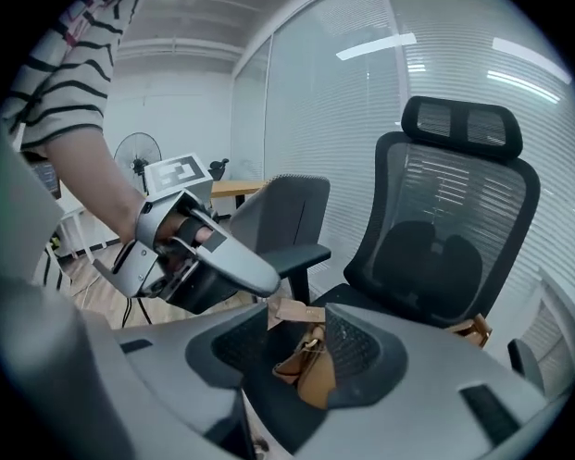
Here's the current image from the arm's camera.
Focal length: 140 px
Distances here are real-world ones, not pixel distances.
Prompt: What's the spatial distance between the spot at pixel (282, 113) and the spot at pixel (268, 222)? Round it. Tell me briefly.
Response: ~95 cm

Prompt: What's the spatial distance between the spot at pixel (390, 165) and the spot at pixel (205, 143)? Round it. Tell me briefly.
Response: ~237 cm

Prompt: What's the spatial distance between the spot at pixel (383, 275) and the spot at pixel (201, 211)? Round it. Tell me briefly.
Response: ~48 cm

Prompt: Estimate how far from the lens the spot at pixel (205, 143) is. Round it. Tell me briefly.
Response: Its depth is about 176 cm.

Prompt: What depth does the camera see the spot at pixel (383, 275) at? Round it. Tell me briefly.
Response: Roughly 37 cm.

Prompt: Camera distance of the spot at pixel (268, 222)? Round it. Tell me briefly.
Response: The spot at pixel (268, 222) sits about 44 cm away.

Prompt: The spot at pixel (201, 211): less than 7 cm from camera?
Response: No.

